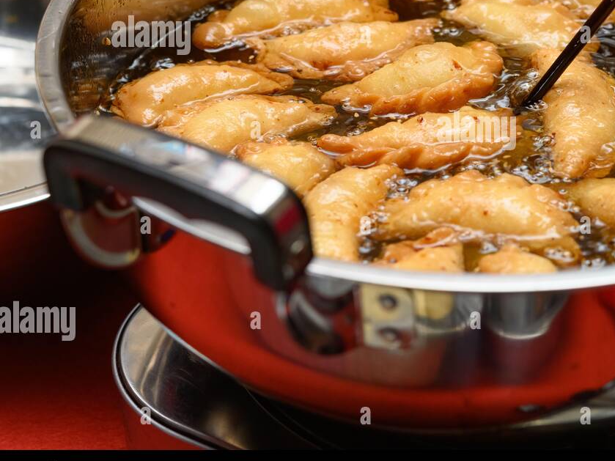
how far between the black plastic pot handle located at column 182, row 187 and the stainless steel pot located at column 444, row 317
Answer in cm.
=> My estimate is 9.5 cm.
